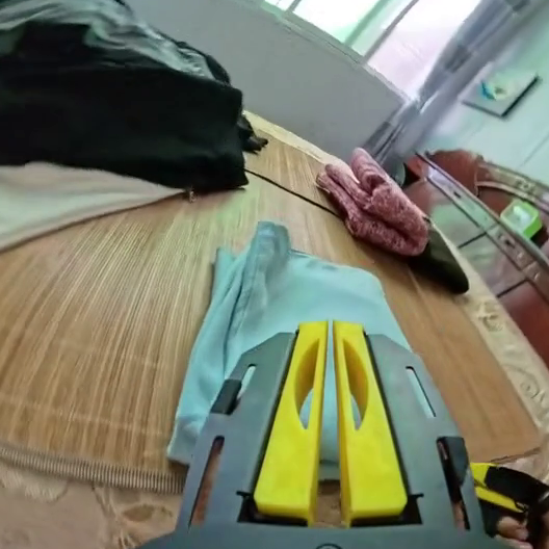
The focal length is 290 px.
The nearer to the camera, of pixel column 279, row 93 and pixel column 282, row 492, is pixel column 282, row 492.
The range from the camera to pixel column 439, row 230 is 1364 millimetres.
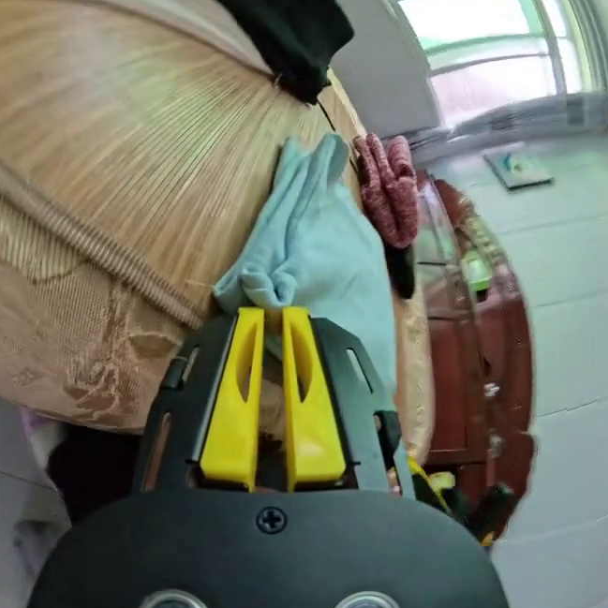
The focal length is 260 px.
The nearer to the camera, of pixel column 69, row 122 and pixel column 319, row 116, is pixel column 69, row 122.
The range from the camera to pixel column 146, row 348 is 138 millimetres.
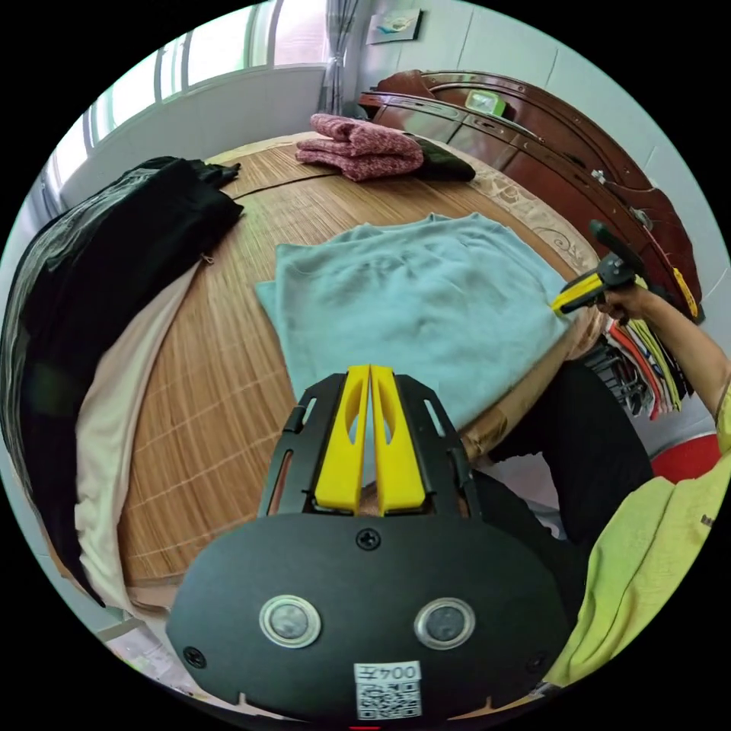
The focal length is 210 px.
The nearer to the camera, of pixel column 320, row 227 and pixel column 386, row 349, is pixel column 386, row 349.
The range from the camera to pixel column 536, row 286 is 336 millimetres.
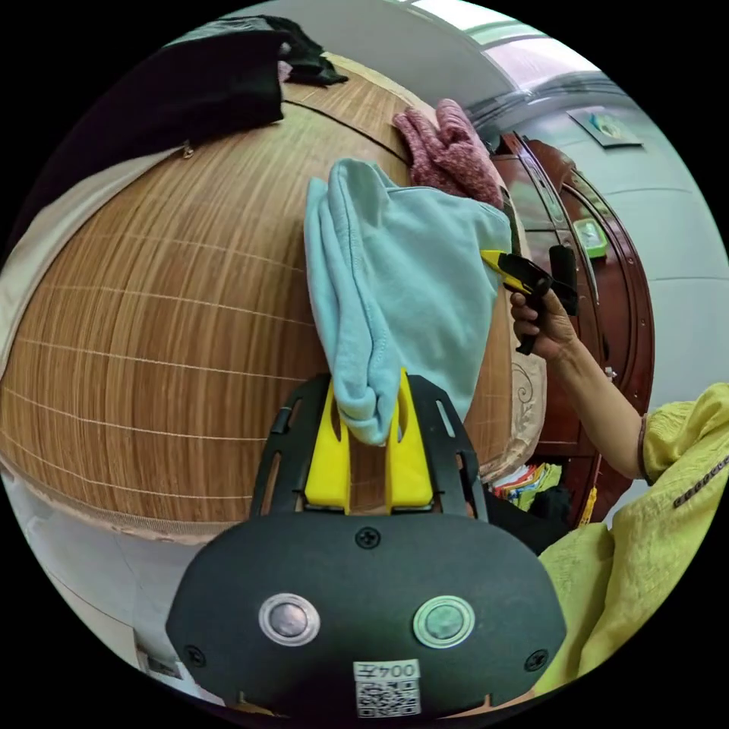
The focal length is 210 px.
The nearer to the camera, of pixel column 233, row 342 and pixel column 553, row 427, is pixel column 233, row 342.
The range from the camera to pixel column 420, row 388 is 103 millimetres.
